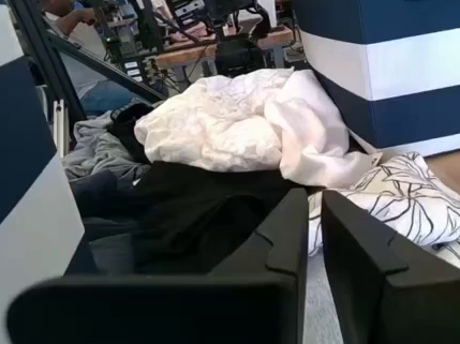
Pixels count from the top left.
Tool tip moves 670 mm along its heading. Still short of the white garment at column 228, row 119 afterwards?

no

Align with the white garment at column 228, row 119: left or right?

The answer is left.

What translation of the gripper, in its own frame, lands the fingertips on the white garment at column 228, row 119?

Move 92 mm left, 86 mm down and 419 mm forward.

